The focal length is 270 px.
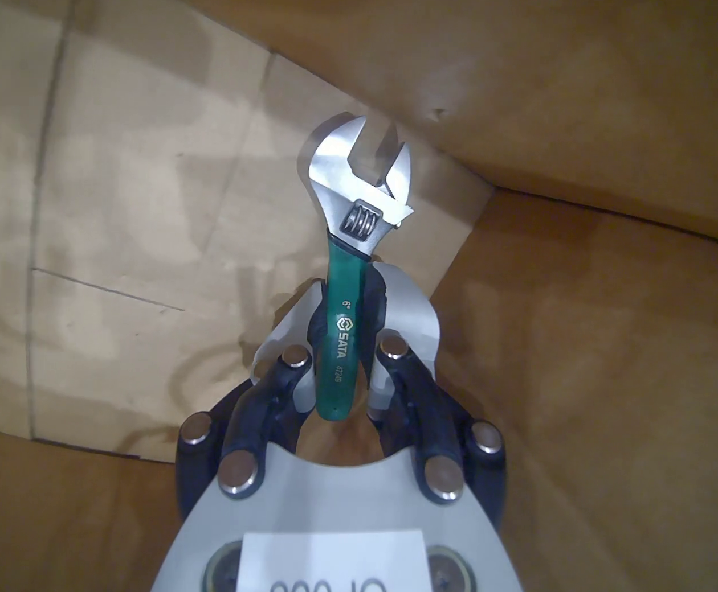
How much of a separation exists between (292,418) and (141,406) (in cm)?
11.8

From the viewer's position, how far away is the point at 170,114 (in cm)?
8.7

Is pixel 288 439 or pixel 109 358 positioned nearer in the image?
pixel 288 439

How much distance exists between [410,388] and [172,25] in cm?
13.5

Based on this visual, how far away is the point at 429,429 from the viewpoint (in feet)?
0.22

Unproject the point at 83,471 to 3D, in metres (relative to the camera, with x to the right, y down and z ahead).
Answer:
(-0.158, 0.101, 0.140)

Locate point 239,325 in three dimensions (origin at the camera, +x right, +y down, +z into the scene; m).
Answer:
(-0.060, 0.014, 0.132)

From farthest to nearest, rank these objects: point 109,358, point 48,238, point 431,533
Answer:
point 109,358 → point 48,238 → point 431,533

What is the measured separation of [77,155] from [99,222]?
25 millimetres

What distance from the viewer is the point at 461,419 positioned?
0.254ft

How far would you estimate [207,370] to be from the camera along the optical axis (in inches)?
5.52

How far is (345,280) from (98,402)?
0.481ft

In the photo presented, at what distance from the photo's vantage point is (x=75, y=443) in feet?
0.47

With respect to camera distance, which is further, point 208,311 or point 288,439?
point 208,311

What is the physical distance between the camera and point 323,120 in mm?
100

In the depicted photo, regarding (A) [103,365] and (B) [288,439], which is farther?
(A) [103,365]

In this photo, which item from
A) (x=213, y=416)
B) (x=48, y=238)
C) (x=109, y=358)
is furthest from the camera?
(x=109, y=358)

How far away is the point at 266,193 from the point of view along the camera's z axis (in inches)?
4.20

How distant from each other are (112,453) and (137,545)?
55mm

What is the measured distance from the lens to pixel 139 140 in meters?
0.09

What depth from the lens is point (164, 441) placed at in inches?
6.16

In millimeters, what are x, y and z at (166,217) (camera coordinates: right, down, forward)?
(-77, -31, 103)

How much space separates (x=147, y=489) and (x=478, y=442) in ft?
0.63
